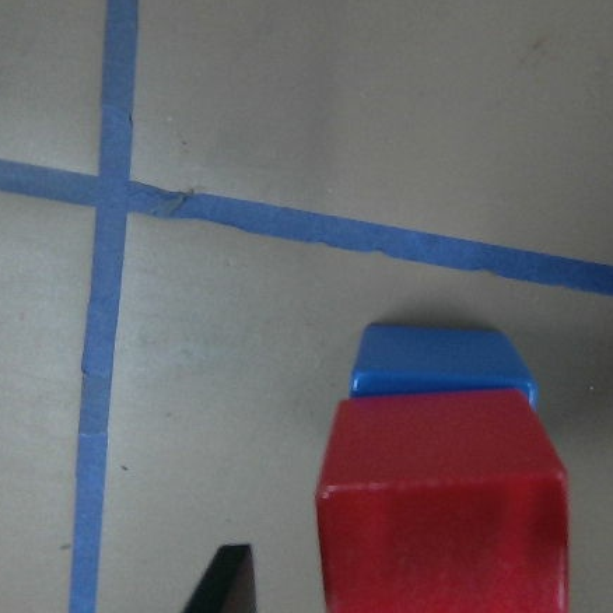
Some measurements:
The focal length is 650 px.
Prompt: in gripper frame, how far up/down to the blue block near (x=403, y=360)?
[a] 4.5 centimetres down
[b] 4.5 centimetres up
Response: [b]

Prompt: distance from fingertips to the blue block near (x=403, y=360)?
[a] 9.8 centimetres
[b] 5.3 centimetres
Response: [b]

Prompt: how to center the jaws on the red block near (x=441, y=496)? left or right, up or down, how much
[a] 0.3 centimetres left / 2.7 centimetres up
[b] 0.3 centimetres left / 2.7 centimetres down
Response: [a]

